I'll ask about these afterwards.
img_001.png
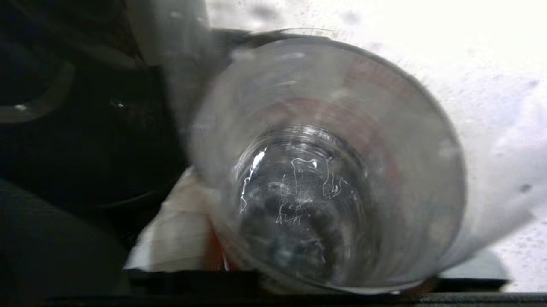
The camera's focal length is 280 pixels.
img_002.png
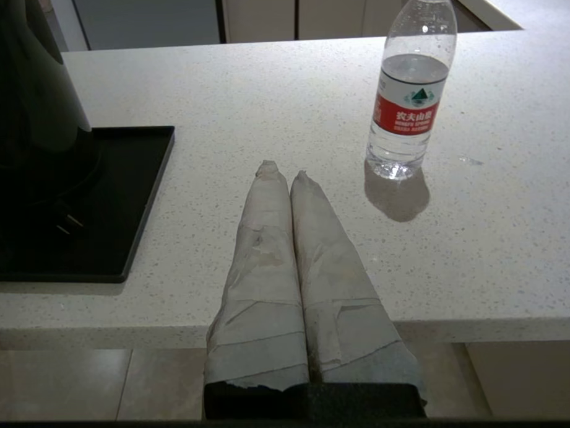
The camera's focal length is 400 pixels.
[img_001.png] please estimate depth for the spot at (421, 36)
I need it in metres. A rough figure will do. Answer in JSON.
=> {"result_m": 0.23}
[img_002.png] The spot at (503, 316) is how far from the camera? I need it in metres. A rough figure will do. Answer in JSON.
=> {"result_m": 0.33}
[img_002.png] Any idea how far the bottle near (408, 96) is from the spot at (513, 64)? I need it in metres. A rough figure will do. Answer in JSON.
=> {"result_m": 0.36}
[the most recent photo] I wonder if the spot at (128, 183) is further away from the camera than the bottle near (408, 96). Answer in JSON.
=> {"result": true}
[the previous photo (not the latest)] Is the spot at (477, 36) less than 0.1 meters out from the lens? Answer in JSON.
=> {"result": false}
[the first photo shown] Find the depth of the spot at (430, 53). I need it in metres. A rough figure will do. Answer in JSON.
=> {"result_m": 0.22}
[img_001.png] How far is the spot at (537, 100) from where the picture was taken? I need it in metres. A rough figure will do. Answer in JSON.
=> {"result_m": 0.21}
